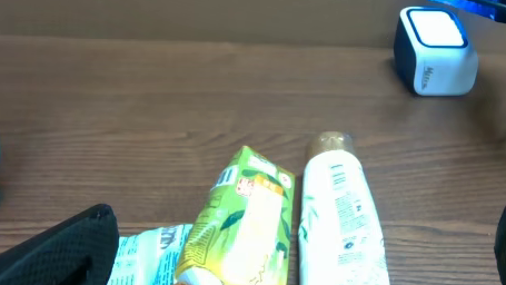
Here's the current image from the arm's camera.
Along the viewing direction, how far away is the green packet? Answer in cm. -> 24 centimetres
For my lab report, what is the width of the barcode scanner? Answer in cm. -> 11 centimetres
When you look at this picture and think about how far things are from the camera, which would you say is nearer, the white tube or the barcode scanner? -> the white tube
